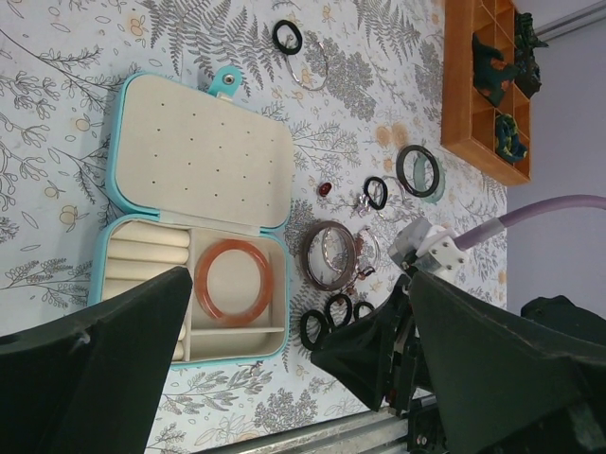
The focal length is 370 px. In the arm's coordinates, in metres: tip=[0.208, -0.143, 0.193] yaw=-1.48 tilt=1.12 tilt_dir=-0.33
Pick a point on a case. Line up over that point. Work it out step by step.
Case: at (201, 167)
Going straight down, the gripper lands at: (147, 272)
Gap right in the image ≈ 0.031 m
Gap up in the image ≈ 0.084 m
Image right, in the arm's axes = (cos(yaw), sin(yaw)) = (cos(-1.48), sin(-1.48)) = (0.091, -0.996)
Image up, in the arm's axes = (-sin(yaw), cos(yaw)) = (0.996, 0.091)
Move = gap right × image right + gap up × image up = 0.031 × (0.091, -0.996) + 0.084 × (0.996, 0.091) = (0.086, -0.023) m
New position = tip + move = (0.208, -0.143) + (0.086, -0.023) = (0.294, -0.166) m
Distance to move = √(0.086² + (-0.023)²) = 0.089 m
Lined up to begin with (within 0.02 m)? 0.089 ≥ 0.02, so no
